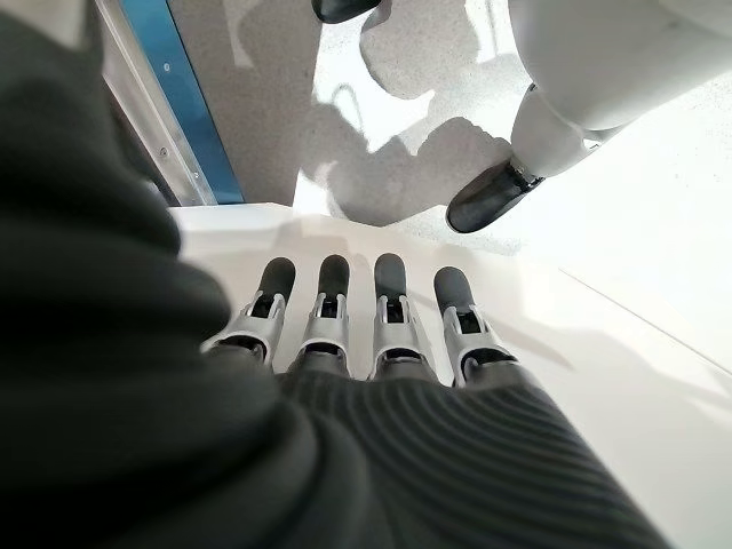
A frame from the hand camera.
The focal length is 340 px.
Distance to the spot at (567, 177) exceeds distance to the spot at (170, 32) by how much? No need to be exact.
22cm
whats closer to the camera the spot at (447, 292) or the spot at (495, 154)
The spot at (447, 292)
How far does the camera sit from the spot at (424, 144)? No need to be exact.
52cm
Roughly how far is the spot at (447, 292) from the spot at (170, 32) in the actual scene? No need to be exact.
31cm
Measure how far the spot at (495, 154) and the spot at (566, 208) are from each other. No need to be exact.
13cm
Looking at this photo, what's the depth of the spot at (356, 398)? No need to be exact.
7cm
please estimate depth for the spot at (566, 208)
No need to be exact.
51cm
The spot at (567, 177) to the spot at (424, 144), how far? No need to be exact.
21cm
